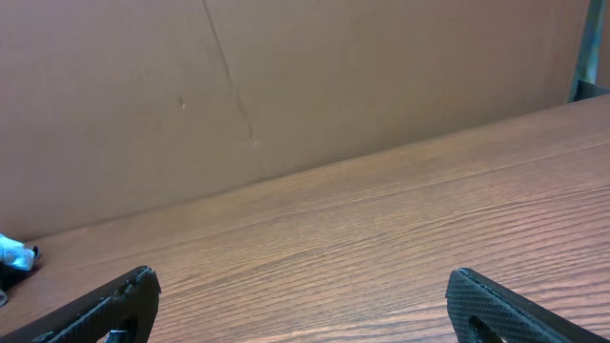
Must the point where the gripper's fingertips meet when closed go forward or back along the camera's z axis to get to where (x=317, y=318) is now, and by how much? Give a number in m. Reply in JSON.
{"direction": "forward", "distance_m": 0.215}

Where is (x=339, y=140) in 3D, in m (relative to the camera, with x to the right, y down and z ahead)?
(0.076, -0.060, 0.625)

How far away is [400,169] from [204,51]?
394 millimetres

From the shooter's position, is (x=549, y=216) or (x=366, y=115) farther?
(x=366, y=115)

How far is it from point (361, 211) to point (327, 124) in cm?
21.4

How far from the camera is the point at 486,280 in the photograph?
0.08 m

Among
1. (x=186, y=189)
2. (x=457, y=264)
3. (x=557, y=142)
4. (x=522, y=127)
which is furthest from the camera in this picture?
(x=186, y=189)

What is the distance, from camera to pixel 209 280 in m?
0.41

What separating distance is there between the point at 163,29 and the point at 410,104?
45.9 centimetres

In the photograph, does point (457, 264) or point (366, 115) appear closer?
point (457, 264)

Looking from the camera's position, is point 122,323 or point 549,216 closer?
point 122,323

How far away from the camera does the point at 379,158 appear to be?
59.9 cm

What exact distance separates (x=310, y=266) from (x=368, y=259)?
0.07 meters

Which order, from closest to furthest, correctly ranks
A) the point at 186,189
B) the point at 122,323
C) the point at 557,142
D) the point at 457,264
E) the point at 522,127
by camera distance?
1. the point at 122,323
2. the point at 457,264
3. the point at 557,142
4. the point at 522,127
5. the point at 186,189

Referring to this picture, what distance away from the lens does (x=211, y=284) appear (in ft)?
1.32

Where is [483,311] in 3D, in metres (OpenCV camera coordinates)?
(0.046, 0.035, 0.077)

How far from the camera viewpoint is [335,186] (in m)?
0.55

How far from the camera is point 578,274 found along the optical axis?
0.900ft

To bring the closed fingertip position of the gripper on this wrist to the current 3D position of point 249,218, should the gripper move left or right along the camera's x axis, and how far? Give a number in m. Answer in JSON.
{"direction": "left", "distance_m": 0.091}

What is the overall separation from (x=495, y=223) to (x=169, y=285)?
427 millimetres

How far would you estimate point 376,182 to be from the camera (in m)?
0.52

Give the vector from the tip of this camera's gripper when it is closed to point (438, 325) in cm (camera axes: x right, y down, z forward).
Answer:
(12.0, 10.1, 17.4)

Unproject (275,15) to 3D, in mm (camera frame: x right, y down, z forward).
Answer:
(-43, -254, 506)

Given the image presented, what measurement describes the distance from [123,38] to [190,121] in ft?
0.56

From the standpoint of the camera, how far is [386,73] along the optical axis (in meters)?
0.57

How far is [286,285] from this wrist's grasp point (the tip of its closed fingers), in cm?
28.7

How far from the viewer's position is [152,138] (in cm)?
59.8
